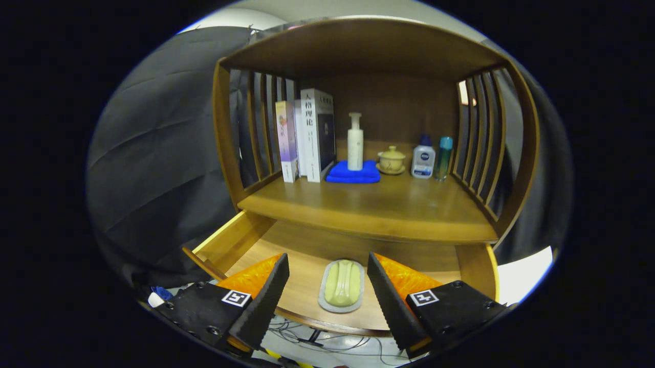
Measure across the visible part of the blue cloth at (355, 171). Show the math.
Actual size ≈ 12.2 cm
Edge pixels: (330, 171), (378, 171)
Apparent size = 378 − 330 = 48 px
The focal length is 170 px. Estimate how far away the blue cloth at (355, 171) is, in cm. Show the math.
Distance = focal length × actual size ÷ apparent size = 170 × 12.2 ÷ 48 = 43.2 cm
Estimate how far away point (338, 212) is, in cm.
29.3
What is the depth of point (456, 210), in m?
0.262
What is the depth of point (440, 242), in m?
0.204
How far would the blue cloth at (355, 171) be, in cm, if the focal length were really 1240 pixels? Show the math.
Distance = focal length × actual size ÷ apparent size = 1240 × 12.2 ÷ 48 = 315.2 cm
